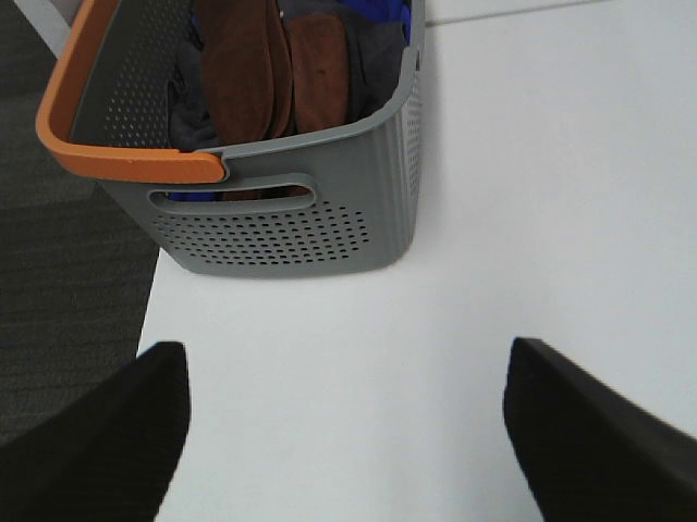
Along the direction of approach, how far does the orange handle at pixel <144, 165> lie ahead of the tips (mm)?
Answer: 238 mm
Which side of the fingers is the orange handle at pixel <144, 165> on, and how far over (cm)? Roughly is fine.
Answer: 13 cm left
